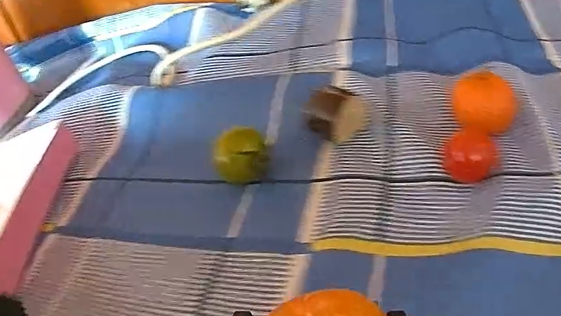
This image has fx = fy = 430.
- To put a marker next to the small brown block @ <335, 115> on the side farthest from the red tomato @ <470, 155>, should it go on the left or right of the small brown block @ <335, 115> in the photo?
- left
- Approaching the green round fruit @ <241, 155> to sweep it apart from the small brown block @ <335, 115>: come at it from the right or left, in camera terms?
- right
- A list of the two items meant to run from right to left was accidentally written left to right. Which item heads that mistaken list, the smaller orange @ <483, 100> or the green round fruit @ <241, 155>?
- the green round fruit
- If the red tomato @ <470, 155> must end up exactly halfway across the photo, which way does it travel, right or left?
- left
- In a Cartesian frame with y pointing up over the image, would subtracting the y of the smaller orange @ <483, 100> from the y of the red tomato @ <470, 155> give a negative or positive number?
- negative
